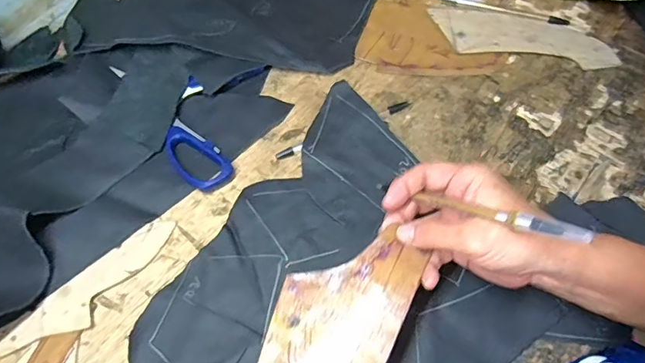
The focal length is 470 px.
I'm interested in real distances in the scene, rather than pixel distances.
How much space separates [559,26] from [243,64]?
340 millimetres

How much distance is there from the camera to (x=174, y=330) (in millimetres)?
367

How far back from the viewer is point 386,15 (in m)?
0.51

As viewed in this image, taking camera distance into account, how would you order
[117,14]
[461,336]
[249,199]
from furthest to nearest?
1. [117,14]
2. [249,199]
3. [461,336]

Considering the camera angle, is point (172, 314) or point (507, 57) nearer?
point (172, 314)

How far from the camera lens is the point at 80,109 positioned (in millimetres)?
462

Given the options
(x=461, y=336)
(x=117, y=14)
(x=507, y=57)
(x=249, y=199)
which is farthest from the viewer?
(x=117, y=14)

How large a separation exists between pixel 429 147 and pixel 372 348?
0.20 meters

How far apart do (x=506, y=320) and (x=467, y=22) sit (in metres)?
0.32

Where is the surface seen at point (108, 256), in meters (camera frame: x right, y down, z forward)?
(-0.175, 0.062, 0.399)

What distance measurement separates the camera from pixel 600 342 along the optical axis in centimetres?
33.3

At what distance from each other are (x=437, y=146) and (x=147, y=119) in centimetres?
27.4

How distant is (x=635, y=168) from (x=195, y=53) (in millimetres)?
433

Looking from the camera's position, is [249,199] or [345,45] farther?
[345,45]

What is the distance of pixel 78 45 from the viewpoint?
1.657ft

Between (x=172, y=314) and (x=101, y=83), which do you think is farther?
(x=101, y=83)

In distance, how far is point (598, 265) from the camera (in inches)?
10.97

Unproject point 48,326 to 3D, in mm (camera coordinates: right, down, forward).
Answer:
(-209, 111, 373)

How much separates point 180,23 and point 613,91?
442mm

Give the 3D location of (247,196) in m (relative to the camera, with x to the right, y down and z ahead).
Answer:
(-0.065, 0.013, 0.414)

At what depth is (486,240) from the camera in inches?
10.95

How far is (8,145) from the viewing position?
0.45 m

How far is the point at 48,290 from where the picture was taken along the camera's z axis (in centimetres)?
38.3
